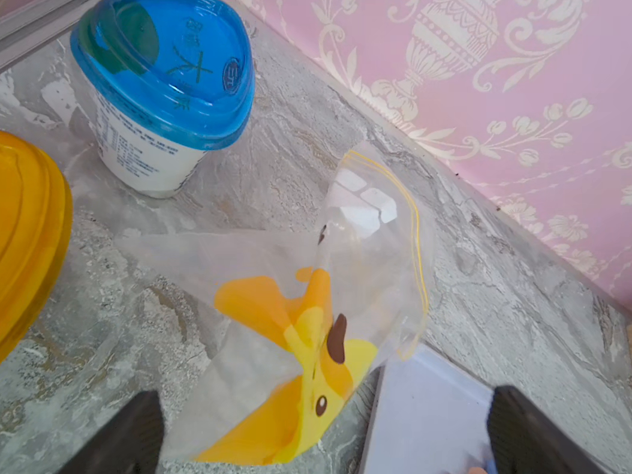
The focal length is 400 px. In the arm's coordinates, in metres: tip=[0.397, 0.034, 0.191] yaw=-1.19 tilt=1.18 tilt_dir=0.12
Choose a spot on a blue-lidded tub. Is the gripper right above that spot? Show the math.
Blue-lidded tub: pixel (162, 55)
Spot straight below the gripper: (157, 457)
Offset right in the picture ≈ -0.059 m
Offset up in the picture ≈ 0.171 m
Picture right, in the arm's axes = (cos(yaw), sin(yaw)) = (cos(-1.19), sin(-1.19)) = (0.372, -0.928)
Picture up, in the arm's axes = (-sin(yaw), cos(yaw)) = (0.928, 0.372)
Move = offset right × picture right + offset up × picture up = -0.059 × (0.372, -0.928) + 0.171 × (0.928, 0.372) = (0.137, 0.118) m
Goal = tip + move = (0.397, 0.034) + (0.137, 0.118) = (0.534, 0.152) m
Distance to move = √(0.137² + 0.118²) = 0.181 m
Lined up (within 0.02 m)? 0.181 ≥ 0.02, so no
